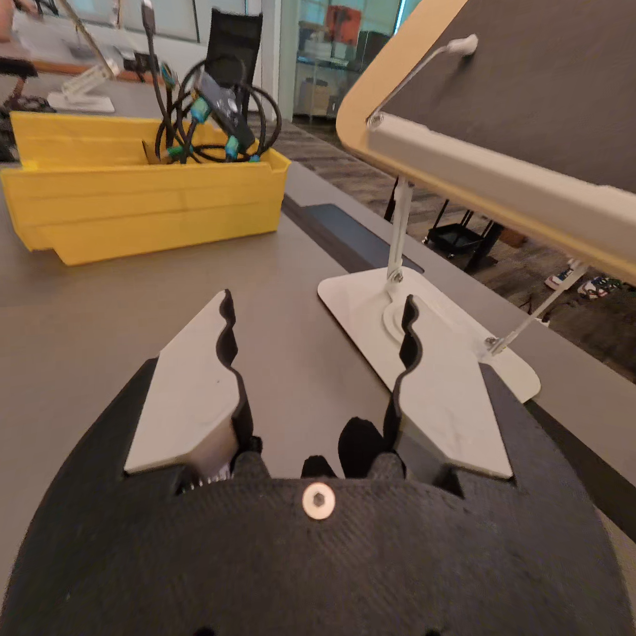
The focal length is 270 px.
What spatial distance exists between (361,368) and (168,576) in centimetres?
22.7

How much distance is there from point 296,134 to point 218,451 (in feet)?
15.715

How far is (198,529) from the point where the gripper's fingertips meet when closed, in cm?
12.0

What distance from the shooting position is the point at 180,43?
3612 millimetres

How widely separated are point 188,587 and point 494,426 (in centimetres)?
7.1

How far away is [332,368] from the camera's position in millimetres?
253

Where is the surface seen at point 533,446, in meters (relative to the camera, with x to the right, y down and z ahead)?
(0.051, 0.030, 0.063)

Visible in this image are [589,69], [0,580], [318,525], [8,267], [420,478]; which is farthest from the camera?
[8,267]

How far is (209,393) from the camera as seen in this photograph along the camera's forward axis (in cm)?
7.5

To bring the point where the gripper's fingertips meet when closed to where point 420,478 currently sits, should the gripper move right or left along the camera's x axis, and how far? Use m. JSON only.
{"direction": "right", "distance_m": 0.026}

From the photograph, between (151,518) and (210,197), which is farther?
(210,197)

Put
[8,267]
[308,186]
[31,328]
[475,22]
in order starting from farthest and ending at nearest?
[308,186] > [8,267] > [31,328] > [475,22]

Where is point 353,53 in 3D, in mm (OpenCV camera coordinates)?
(572, -4213, 4250)

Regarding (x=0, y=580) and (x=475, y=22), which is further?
(x=475, y=22)

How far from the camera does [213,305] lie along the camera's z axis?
4.55 inches

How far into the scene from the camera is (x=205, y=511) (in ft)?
0.157

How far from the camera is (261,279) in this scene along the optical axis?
1.098 ft

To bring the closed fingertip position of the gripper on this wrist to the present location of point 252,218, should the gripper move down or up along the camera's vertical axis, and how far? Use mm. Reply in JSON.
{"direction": "up", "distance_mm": 129}

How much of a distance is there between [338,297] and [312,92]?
5454 mm

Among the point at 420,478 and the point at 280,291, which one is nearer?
the point at 420,478

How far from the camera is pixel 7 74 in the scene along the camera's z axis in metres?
1.015

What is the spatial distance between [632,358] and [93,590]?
2.216 m

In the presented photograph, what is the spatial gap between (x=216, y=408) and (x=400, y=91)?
0.281 meters

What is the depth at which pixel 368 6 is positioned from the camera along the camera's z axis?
406.3 centimetres

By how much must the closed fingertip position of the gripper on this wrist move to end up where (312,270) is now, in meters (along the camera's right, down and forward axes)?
(-0.008, -0.050, 0.211)

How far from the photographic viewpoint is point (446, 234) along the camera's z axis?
6.783ft

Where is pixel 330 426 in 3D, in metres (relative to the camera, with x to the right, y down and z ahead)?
(0.010, 0.086, 0.212)
